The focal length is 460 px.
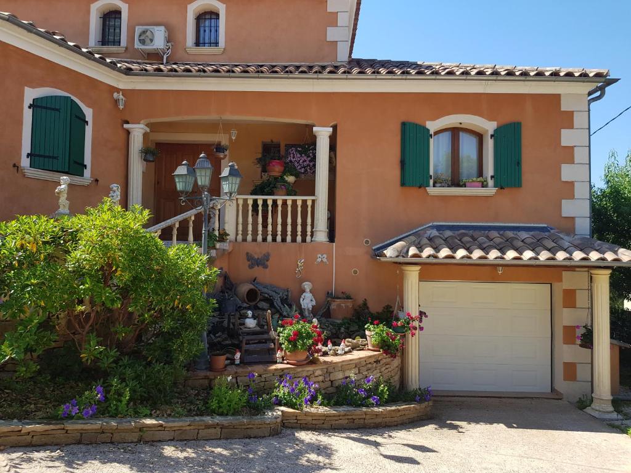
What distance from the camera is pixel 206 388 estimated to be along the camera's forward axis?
244 inches

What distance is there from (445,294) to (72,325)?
6.61 metres

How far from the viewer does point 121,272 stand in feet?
17.0

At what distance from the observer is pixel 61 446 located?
4.92 meters

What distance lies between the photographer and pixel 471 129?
9367 millimetres

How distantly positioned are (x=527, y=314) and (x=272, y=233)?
5405 mm

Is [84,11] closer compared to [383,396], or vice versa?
[383,396]

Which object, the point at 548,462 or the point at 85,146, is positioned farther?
the point at 85,146

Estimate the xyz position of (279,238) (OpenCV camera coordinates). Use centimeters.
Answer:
(-71, 3, 901)

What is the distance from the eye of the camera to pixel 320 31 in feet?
35.9

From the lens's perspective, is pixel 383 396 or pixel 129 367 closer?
pixel 129 367

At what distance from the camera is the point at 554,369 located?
889 cm

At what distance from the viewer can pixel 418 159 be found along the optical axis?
8.92 m

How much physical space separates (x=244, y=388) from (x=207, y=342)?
1179 millimetres

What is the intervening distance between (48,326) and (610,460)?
7.37 m

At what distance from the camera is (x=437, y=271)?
8.98m

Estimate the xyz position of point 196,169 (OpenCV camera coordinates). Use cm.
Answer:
(-163, -93, 627)

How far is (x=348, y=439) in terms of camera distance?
5.88 metres

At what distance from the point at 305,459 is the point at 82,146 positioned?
22.1ft

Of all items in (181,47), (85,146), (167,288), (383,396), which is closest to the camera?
(167,288)

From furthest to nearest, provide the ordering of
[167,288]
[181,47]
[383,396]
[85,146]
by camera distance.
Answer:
1. [181,47]
2. [85,146]
3. [383,396]
4. [167,288]

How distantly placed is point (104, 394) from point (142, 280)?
1.44 meters

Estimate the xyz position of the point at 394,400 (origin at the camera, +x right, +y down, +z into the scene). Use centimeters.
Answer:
(123, 258, 718)
